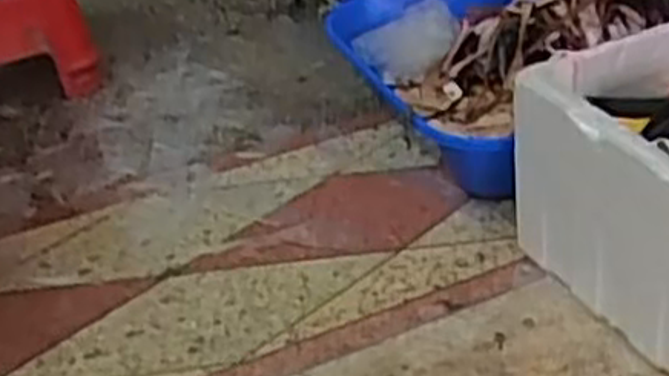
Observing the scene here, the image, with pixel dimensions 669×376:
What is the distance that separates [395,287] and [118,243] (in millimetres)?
453

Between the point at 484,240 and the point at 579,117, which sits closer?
the point at 579,117

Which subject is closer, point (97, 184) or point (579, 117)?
point (579, 117)

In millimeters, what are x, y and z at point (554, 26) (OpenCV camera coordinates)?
(368, -270, 1762)

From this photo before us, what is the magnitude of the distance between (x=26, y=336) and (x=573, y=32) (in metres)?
0.964

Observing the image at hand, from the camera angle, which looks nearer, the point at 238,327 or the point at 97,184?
the point at 238,327

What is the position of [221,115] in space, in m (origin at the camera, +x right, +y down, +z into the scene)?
(-0.202, -0.132, 1.981)

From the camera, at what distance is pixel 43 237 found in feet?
5.642

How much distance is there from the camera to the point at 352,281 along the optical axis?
5.014ft

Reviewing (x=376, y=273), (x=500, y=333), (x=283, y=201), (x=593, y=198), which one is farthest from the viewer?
(x=283, y=201)

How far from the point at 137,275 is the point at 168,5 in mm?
957

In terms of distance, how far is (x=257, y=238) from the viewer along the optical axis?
5.346 ft

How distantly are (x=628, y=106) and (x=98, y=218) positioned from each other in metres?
0.854

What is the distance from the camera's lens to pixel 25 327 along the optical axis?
1.514 m

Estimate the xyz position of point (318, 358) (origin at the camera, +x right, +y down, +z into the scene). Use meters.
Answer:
(-0.019, 0.220, 1.413)

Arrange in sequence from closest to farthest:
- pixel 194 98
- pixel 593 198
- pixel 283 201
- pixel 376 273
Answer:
pixel 593 198 < pixel 376 273 < pixel 283 201 < pixel 194 98

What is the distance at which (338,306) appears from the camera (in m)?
1.487

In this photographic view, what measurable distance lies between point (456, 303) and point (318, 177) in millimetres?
424

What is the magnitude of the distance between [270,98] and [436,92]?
0.333 meters

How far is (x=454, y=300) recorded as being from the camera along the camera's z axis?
1462 millimetres

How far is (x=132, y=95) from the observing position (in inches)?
81.31

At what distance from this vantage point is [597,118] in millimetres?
1299

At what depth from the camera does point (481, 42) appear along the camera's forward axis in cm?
189.4
